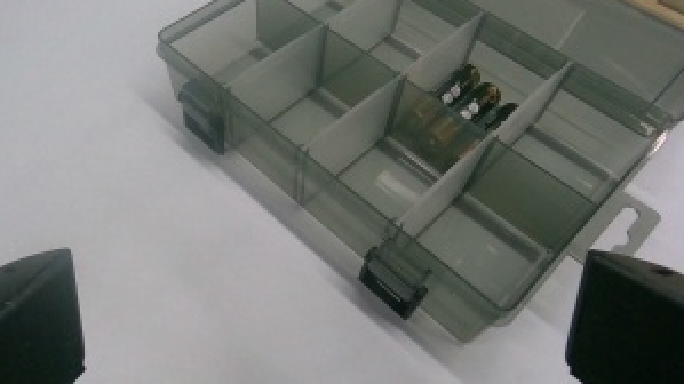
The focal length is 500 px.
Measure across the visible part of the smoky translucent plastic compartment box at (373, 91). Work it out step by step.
Real size ≈ 20.9 cm
Edges: (187, 16), (626, 194)
Size in the image = √((626 - 187)² + (194 - 16)²) = 474 px
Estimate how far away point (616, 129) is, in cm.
23.9
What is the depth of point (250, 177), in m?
0.244
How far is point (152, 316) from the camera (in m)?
0.210
